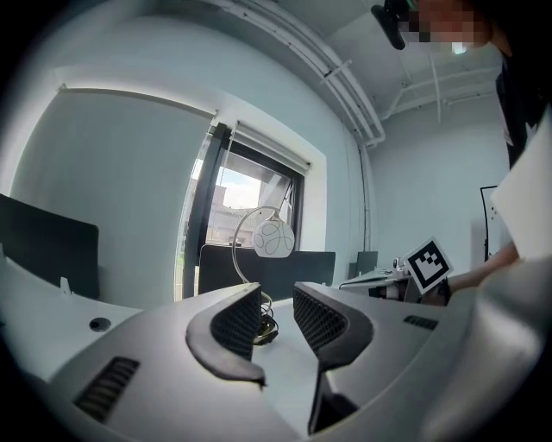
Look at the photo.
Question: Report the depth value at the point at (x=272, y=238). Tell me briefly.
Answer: 0.362 m.

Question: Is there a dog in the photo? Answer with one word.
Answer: No

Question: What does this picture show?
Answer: A fisheye view past two dark, ridged gripper fingers shows a pale room with a window, dark panels, pipes along the ceiling and a person at the right edge.

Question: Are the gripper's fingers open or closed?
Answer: Open

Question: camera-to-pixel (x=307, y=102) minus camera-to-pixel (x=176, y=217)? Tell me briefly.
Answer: Estimated 0.427 m.

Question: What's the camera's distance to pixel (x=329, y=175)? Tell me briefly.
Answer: Maybe 1.018 m.

